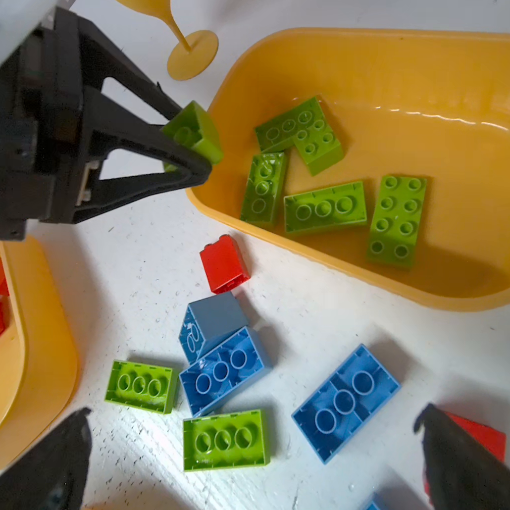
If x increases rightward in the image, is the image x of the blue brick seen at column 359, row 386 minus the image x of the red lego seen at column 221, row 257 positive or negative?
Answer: positive
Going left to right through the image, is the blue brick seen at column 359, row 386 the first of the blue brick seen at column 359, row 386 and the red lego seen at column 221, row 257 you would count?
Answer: no
